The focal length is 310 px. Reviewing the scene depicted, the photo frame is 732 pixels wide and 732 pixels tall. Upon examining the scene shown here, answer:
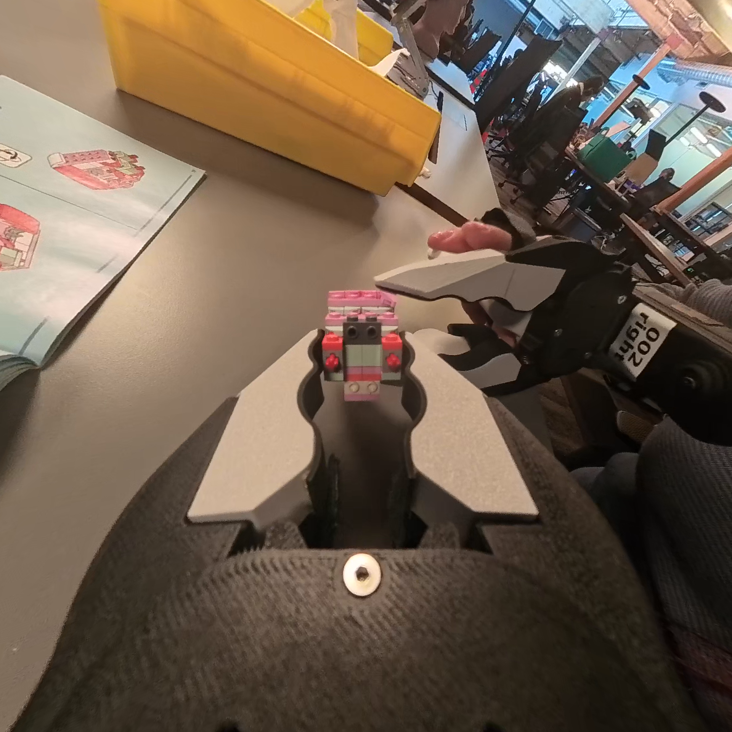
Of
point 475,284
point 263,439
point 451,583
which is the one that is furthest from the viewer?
point 475,284

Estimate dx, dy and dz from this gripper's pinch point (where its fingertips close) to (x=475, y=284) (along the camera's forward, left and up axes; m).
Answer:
(0.001, -0.055, 0.026)

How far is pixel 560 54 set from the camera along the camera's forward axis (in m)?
4.737

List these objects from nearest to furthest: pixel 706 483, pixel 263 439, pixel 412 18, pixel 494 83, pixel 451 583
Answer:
pixel 451 583, pixel 263 439, pixel 706 483, pixel 494 83, pixel 412 18

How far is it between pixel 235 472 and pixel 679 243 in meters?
5.925

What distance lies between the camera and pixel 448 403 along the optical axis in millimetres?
92

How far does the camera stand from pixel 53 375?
0.127 metres

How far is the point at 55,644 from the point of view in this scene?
91 millimetres

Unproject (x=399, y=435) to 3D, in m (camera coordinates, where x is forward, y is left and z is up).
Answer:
(0.196, -0.022, -0.045)

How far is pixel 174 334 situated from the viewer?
162 mm

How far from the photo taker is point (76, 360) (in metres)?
0.134

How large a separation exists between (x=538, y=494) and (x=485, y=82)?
5608 millimetres

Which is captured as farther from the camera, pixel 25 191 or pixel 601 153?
pixel 601 153

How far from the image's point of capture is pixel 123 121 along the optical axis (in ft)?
0.776

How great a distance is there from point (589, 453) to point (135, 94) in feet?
2.303

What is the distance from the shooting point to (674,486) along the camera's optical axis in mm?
223

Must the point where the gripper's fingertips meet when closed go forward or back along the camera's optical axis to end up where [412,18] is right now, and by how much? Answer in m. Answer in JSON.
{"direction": "forward", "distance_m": 1.658}

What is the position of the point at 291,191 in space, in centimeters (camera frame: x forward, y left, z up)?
(29.6, 7.2, 16.9)

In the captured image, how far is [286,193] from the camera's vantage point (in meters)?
0.291

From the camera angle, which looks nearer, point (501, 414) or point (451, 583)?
point (451, 583)

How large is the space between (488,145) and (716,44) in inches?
120.65

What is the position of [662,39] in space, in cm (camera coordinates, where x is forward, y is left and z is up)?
(443.8, -428.3, 471.3)

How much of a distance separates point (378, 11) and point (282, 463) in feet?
7.282

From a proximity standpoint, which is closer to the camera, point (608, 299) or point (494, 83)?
point (608, 299)

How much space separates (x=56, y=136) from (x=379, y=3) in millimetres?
2051

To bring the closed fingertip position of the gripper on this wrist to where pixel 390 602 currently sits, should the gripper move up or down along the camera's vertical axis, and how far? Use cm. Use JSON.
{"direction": "down", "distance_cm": 5.1}

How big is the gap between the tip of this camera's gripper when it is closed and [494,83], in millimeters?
2269
